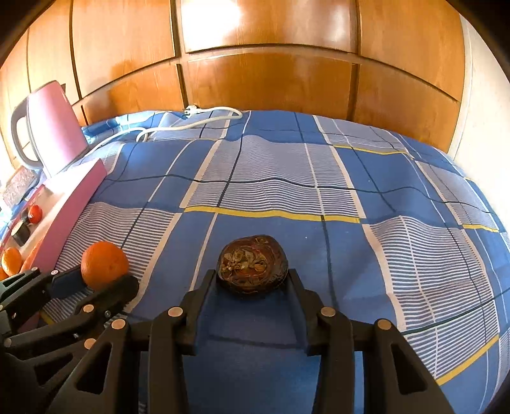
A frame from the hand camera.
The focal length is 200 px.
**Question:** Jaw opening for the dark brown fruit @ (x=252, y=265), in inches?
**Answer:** 1.6 inches

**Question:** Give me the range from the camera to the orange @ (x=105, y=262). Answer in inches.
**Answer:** 4.1 inches

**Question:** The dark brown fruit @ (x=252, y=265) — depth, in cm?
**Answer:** 10.7 centimeters

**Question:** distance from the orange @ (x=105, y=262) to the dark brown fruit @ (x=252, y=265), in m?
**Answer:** 0.099 meters

